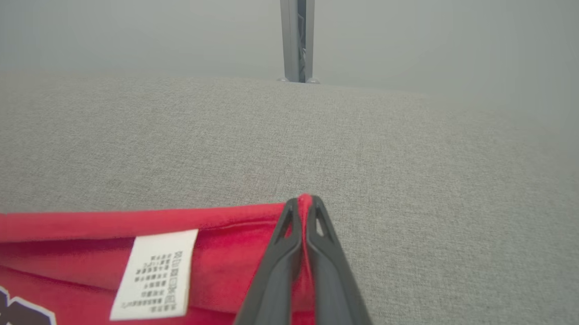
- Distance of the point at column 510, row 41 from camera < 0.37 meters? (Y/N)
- N
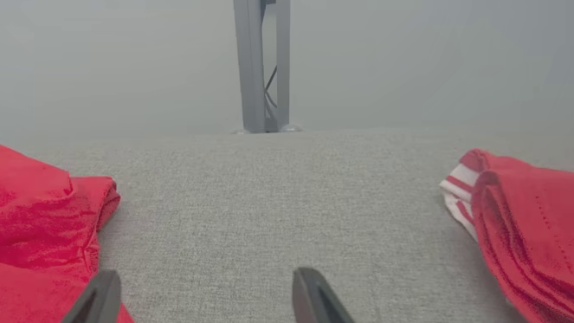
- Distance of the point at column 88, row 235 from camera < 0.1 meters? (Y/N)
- N
